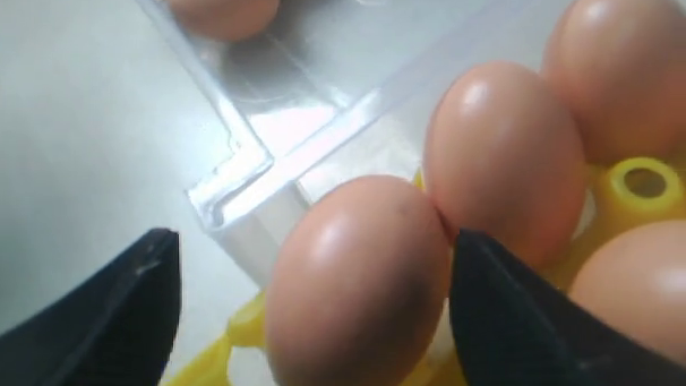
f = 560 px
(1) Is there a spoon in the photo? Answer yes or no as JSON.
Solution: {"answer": "no"}
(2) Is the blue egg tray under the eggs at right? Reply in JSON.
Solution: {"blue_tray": false, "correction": "The tray under the eggs at right is yellow, not blue."}
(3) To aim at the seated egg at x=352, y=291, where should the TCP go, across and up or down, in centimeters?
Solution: Right: 0.7 centimeters / down: 0.4 centimeters.
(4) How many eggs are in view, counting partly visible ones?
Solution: There are five eggs in view.
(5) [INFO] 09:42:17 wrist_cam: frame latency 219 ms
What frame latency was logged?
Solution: 219 ms
